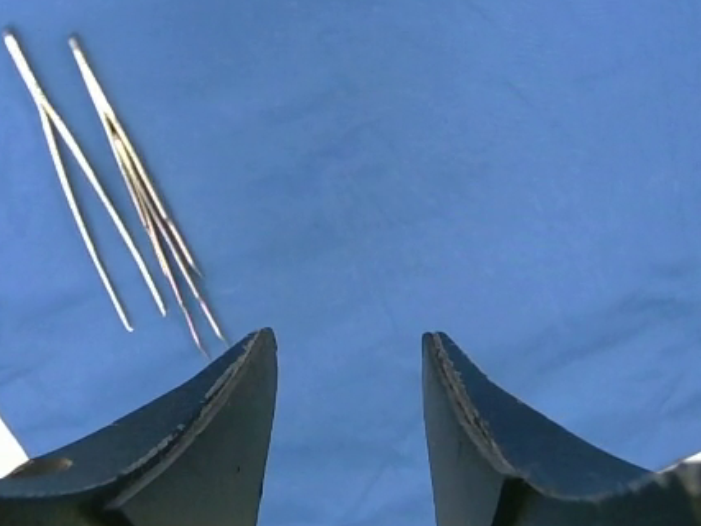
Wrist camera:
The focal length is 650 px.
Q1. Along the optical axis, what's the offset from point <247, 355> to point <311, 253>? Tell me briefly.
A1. Approximately 190 millimetres.

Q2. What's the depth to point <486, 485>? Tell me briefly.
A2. Approximately 70 millimetres.

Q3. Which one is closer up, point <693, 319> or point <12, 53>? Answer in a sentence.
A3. Point <12, 53> is closer to the camera.

